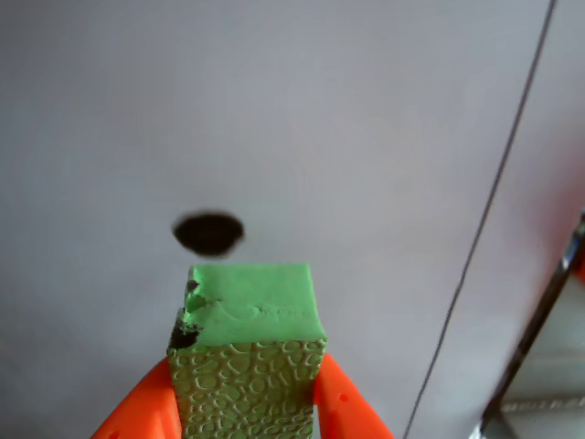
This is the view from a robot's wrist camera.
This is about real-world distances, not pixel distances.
direct distance the spot at pixel (x=342, y=291)–the spot at pixel (x=521, y=186):
9.1 cm.
the spot at pixel (x=327, y=113) depth estimate:
11.7 cm.
shallower of the spot at pixel (x=551, y=388) and the spot at pixel (x=521, y=186):
The spot at pixel (x=521, y=186).
range to the spot at pixel (x=342, y=291):
15.2 cm.
the spot at pixel (x=41, y=252) z-depth:
12.9 cm.
viewer distance to the spot at pixel (x=421, y=33):
10.8 cm.
the spot at pixel (x=317, y=32) z distance from camera:
10.6 cm.
